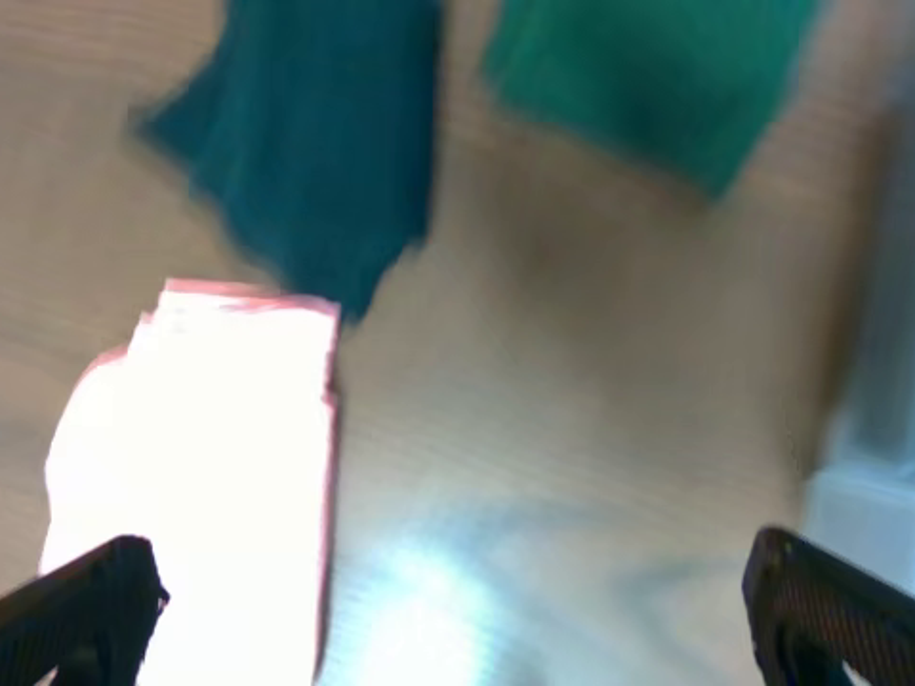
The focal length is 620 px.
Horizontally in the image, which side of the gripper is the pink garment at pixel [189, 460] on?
left
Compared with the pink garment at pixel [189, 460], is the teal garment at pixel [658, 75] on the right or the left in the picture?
right
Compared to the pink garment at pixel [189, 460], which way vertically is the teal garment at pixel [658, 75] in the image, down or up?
up
